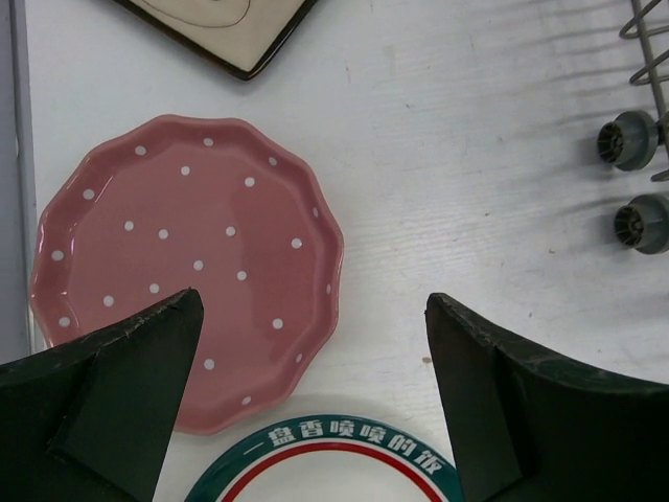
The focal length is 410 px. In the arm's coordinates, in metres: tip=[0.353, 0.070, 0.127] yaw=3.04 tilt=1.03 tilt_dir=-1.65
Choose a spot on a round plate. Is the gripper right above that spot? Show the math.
Round plate: at (315, 457)
Going straight down, the gripper lands at: (324, 306)
Error right in the picture ≈ -0.006 m
Error up in the picture ≈ -0.090 m
Picture right, in the arm's axes = (cos(yaw), sin(yaw)) = (cos(3.04), sin(3.04)) = (-0.995, 0.101)
Picture up, in the arm's axes = (-sin(yaw), cos(yaw)) = (-0.101, -0.995)
Move = error right · picture right + error up · picture up = -0.006 · (-0.995, 0.101) + (-0.090) · (-0.101, -0.995) = (0.015, 0.089) m
Goal = tip + move = (0.353, 0.070) + (0.015, 0.089) = (0.368, 0.159) m
Distance to move = √(0.015² + 0.089²) = 0.090 m
Lined up (within 0.02 m)? 0.090 ≥ 0.02, so no
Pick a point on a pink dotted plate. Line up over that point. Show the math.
Pink dotted plate: at (184, 203)
Going straight down, the gripper lands at: (324, 306)
Error right in the picture ≈ -0.092 m
Error up in the picture ≈ 0.067 m
Picture right, in the arm's axes = (cos(yaw), sin(yaw)) = (cos(3.04), sin(3.04)) = (-0.995, 0.101)
Picture up, in the arm's axes = (-sin(yaw), cos(yaw)) = (-0.101, -0.995)
Move = error right · picture right + error up · picture up = -0.092 · (-0.995, 0.101) + 0.067 · (-0.101, -0.995) = (0.085, -0.076) m
Goal = tip + move = (0.353, 0.070) + (0.085, -0.076) = (0.438, -0.006) m
Distance to move = √(0.085² + (-0.076)²) = 0.114 m
Lined up to begin with (within 0.02 m)? 0.114 ≥ 0.02, so no
